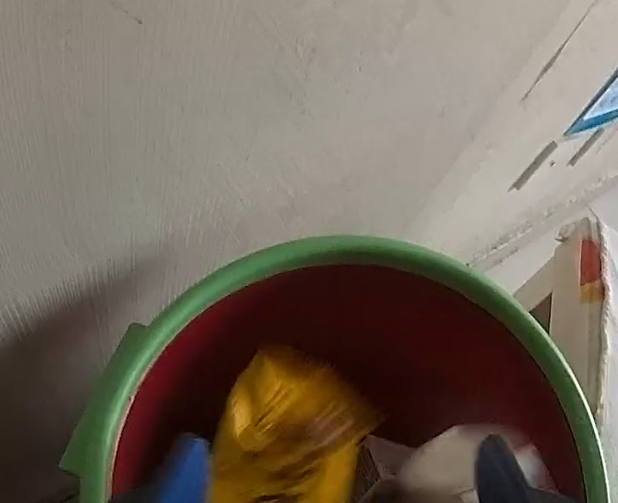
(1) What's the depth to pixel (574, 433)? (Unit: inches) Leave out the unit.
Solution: 9.1
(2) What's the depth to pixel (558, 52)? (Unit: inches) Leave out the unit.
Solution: 13.6
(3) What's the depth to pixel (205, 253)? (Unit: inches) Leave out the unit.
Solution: 11.1
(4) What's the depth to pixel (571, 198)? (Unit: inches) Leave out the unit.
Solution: 40.4
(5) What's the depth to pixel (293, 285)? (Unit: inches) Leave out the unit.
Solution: 10.1
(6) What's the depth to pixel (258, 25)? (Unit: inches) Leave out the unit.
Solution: 6.8
